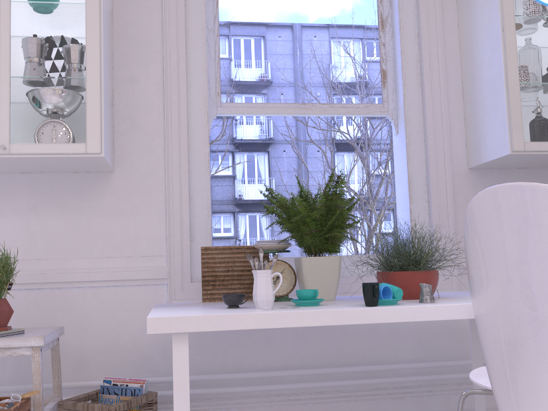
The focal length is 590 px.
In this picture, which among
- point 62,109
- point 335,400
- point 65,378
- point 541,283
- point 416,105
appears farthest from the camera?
point 416,105

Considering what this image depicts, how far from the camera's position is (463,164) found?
309cm

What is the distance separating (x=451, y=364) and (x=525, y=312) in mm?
2423

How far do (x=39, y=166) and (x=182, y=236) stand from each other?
0.72 meters

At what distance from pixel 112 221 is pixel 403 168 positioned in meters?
1.51

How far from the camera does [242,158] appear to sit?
631cm

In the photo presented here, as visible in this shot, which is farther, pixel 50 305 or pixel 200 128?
pixel 200 128

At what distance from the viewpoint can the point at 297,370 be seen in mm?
2774

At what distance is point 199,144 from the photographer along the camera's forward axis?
9.55ft

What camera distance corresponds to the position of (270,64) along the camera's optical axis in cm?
313

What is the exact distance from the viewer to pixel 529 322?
635mm

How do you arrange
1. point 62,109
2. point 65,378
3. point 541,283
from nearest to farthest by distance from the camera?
point 541,283 → point 62,109 → point 65,378

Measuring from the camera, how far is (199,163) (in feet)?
9.51

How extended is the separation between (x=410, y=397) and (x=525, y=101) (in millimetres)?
1508

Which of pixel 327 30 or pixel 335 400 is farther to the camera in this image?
pixel 327 30

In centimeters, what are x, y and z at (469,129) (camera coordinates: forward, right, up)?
(307, 101, 39)

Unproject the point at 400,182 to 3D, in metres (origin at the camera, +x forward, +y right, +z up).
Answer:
(3.17, 0.67, 0.12)

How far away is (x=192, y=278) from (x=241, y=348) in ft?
1.35

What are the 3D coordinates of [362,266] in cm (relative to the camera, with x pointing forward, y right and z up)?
(298, 44, -31)

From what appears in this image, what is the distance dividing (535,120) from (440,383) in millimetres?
1342

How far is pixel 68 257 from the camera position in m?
2.72

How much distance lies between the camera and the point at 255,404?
277cm
